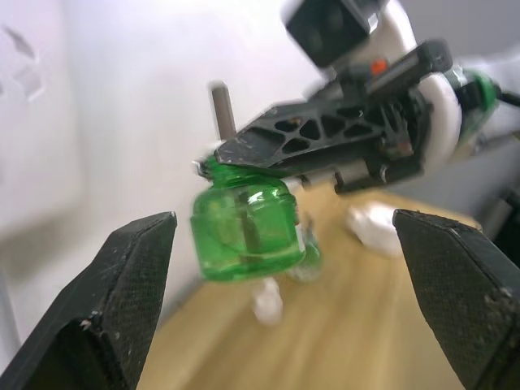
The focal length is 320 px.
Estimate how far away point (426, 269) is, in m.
0.084
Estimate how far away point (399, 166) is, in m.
0.143
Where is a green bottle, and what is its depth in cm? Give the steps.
Location: (246, 231)
Edges: (233, 166), (255, 276)
Size in pixels = √((255 − 233)² + (276 − 166)²) = 112 px
Real size ≈ 4.0 cm
Depth = focal length × real size / size in pixels = 320 × 4.0 / 112 = 11.4 cm
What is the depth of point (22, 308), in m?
0.179
